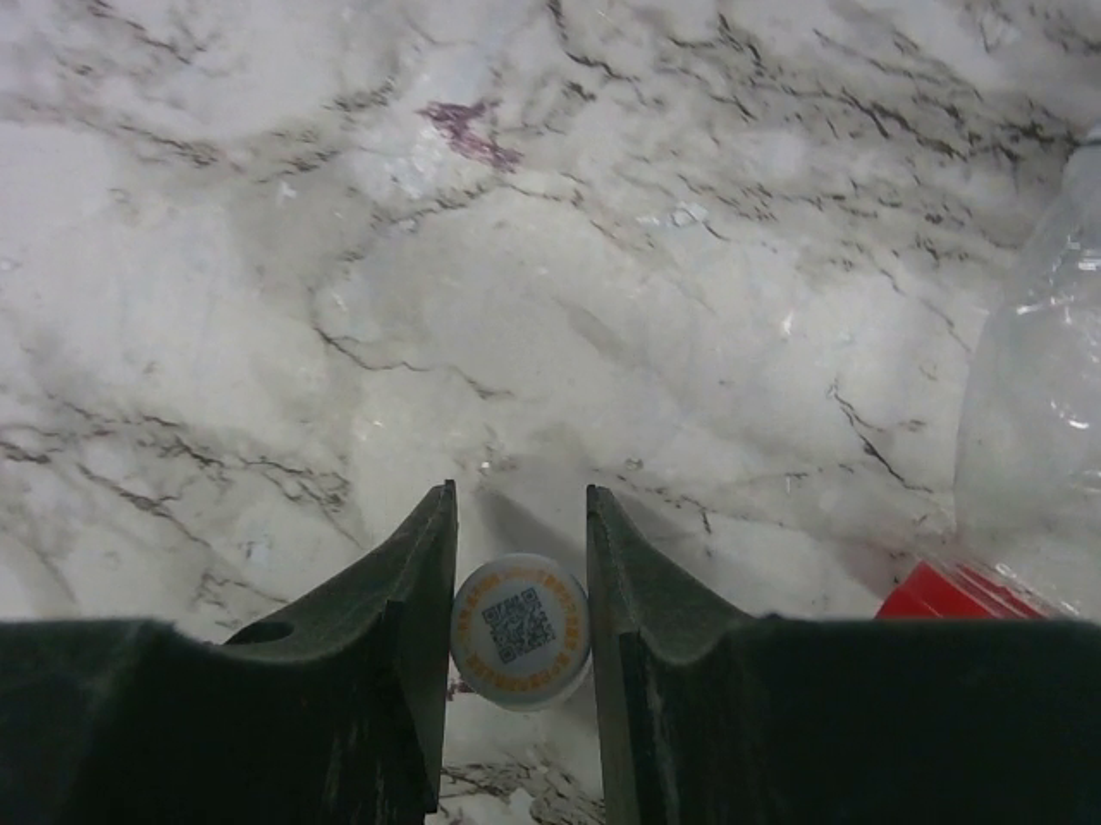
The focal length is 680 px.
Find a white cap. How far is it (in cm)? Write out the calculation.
Pixel: (522, 609)
Edge pixels: (520, 554), (520, 710)
Apparent size = 710 - 554 = 156 px
True size ≈ 2.7 cm
Depth = focal length × true size / apparent size = 680 × 2.7 / 156 = 11.8 cm
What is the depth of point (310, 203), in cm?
17.0
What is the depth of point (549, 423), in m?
0.159
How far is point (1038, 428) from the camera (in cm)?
13.5
